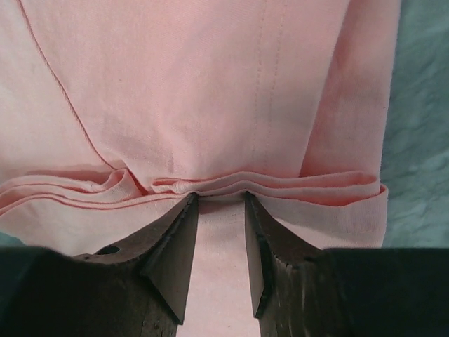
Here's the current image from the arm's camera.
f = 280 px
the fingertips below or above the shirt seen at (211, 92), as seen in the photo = below
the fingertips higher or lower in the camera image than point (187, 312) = higher
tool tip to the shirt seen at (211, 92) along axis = 2.1 cm
